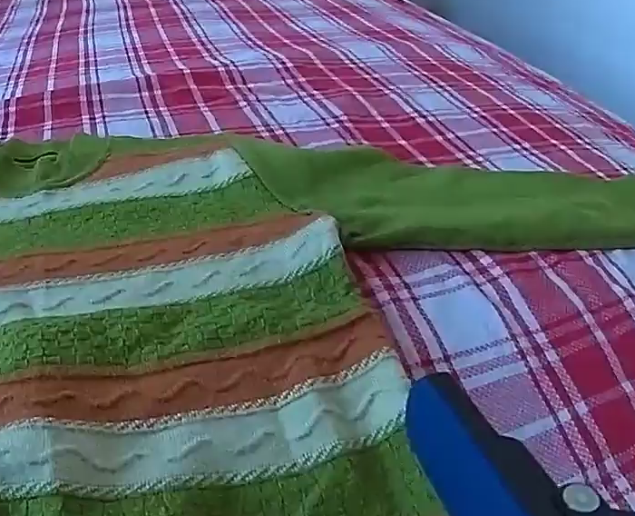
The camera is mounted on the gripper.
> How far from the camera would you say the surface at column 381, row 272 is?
368 mm.
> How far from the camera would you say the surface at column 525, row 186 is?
469 mm.
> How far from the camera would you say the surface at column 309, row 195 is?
423 mm.
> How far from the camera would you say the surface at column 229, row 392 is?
276 mm.
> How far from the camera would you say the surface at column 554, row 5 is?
1681 mm.
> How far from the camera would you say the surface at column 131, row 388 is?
268 mm.
